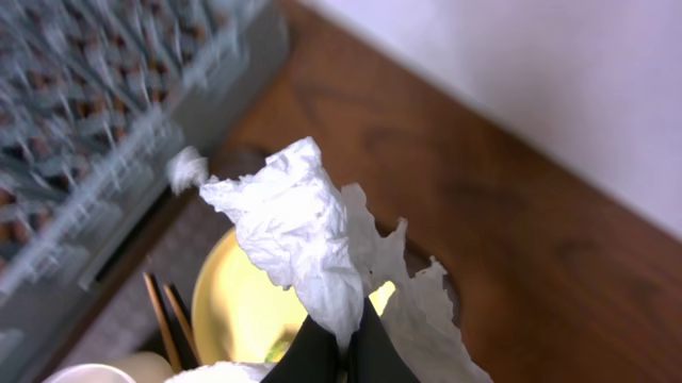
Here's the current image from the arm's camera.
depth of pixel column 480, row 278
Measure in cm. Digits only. 35.3
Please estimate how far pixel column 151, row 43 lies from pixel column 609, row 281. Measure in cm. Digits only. 54.3
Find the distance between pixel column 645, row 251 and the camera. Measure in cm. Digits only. 37.5
